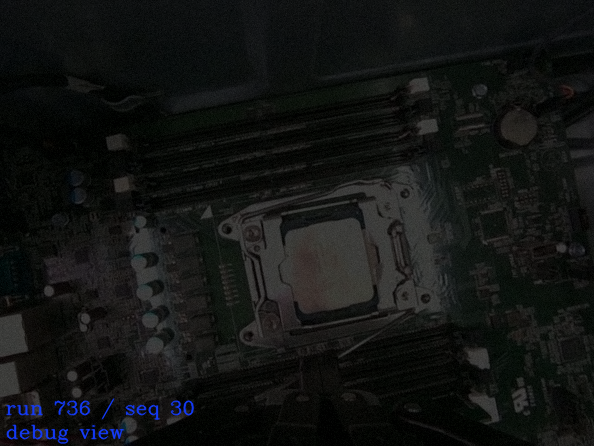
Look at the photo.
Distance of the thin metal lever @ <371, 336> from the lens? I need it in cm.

19.2 centimetres

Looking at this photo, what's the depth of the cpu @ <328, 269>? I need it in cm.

18.5 centimetres

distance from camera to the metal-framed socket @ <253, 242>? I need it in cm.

18.6 centimetres

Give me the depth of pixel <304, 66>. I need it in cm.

17.1 centimetres

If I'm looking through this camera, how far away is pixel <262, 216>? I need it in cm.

19.0 centimetres

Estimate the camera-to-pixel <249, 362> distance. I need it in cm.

19.0 centimetres

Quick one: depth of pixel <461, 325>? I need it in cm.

19.6 centimetres

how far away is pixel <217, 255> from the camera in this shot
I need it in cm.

19.0 centimetres

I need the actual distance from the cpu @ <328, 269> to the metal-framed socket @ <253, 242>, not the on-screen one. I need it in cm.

4.0 centimetres

